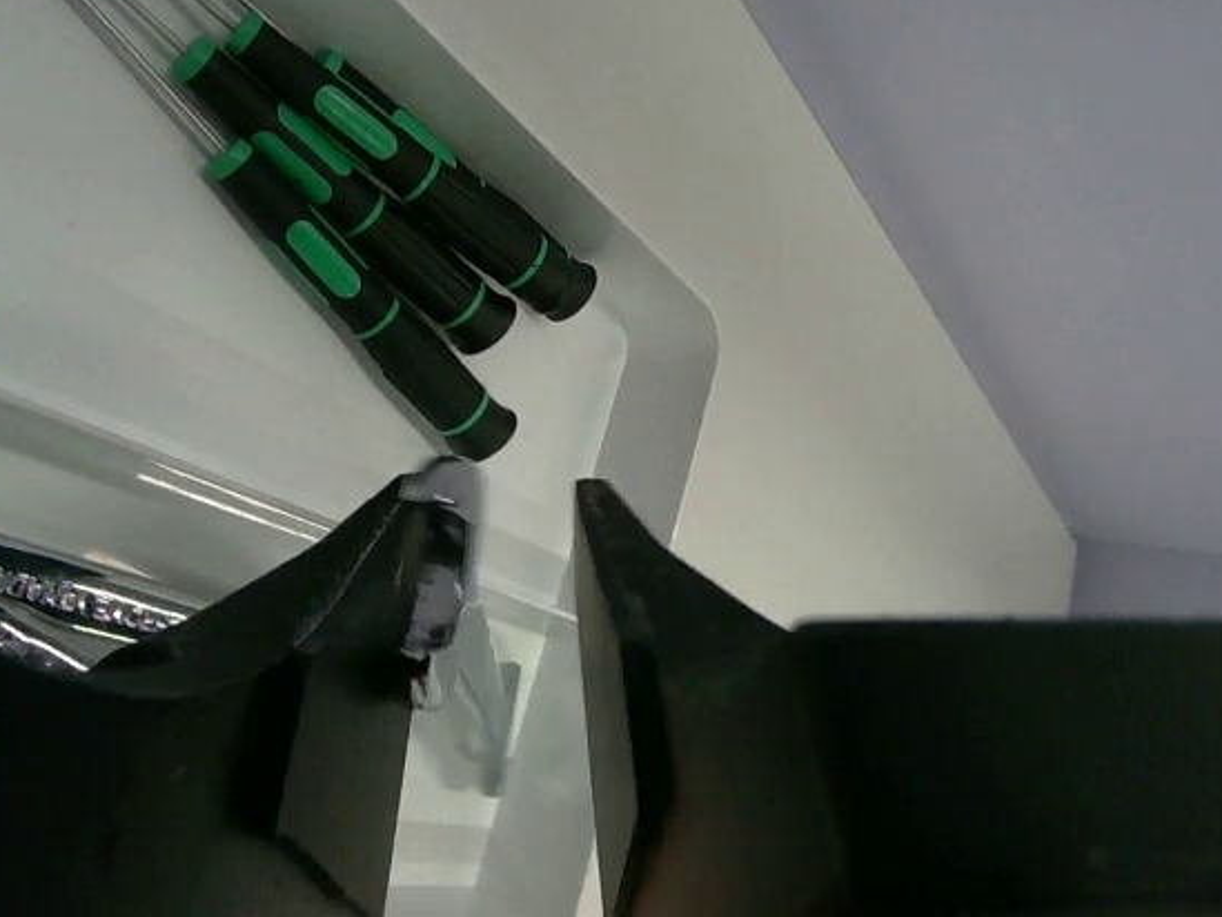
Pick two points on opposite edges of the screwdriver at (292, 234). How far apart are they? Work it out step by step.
Actual size: about 13.3 cm
Opposite edges: (76, 12), (499, 448)
Size in pixels = sqrt((499 - 76)^2 + (448 - 12)^2) = 607 px
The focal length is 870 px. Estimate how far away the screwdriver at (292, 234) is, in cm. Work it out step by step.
Distance = focal length * actual size / size in pixels = 870 * 13.3 / 607 = 19.1 cm
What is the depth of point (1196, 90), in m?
0.354
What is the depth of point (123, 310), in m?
0.170
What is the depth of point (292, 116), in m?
0.184
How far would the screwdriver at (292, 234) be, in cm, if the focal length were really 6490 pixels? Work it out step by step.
Distance = focal length * actual size / size in pixels = 6490 * 13.3 / 607 = 142.2 cm
